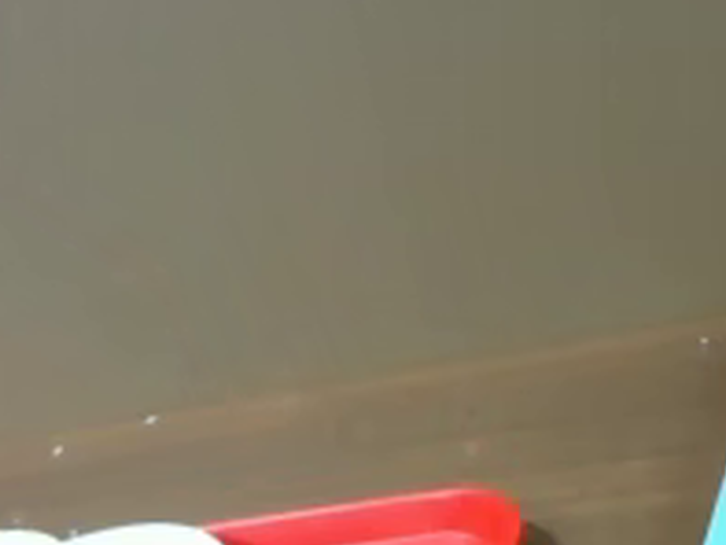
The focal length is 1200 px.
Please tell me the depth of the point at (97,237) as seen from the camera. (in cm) 73.5
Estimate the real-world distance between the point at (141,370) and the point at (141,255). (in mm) 77
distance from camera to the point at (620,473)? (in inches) 20.0
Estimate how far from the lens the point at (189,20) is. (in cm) 65.7
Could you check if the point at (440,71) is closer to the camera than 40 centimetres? no
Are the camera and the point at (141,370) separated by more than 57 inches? no
